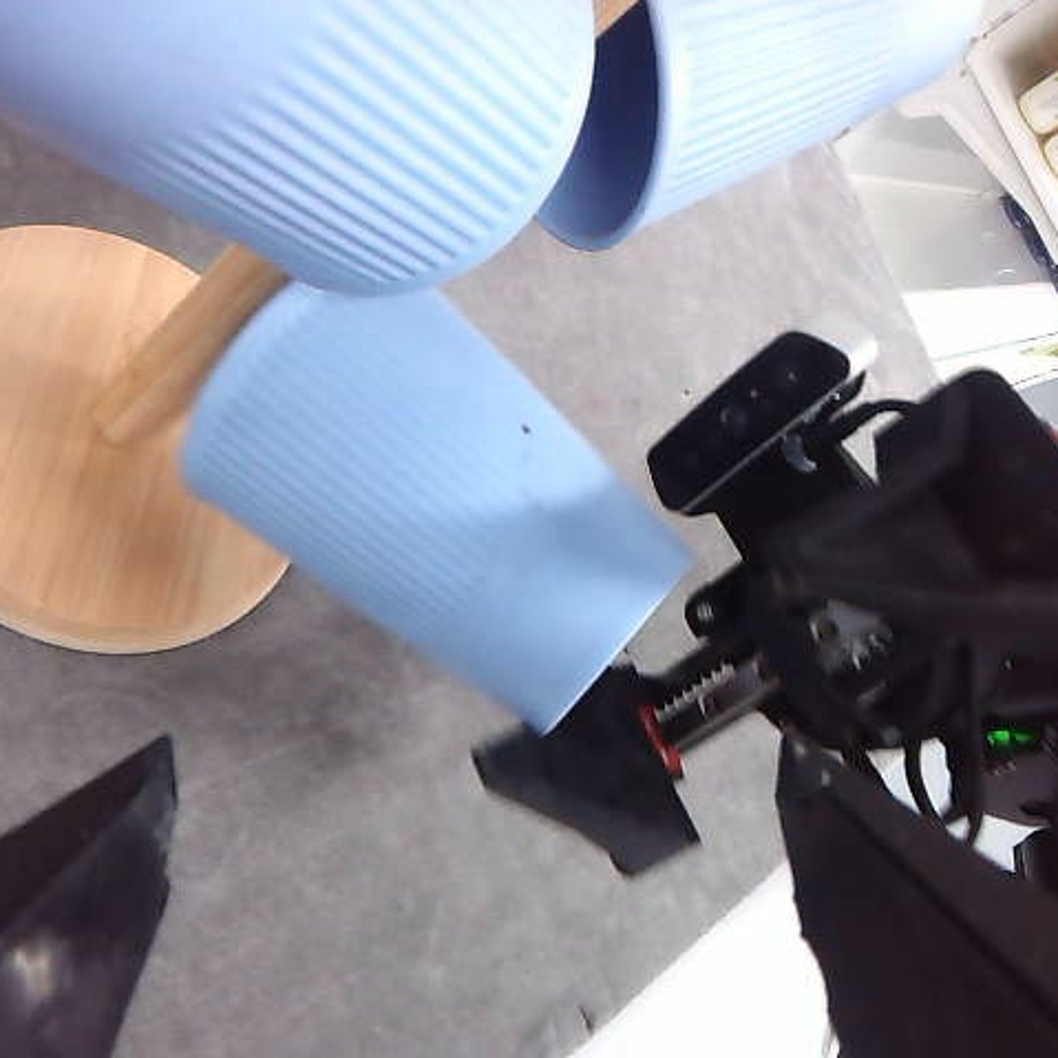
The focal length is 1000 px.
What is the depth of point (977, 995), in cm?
8.2
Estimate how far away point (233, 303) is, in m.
0.270
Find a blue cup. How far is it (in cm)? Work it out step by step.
Pixel: (365, 429)
Edges: (239, 336), (639, 627)
Apparent size = √((639 - 239)² + (627 - 336)²) = 495 px
Real size ≈ 11.3 cm
Distance = focal length · real size / apparent size = 1000 · 11.3 / 495 = 22.8 cm
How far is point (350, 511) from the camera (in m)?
0.231
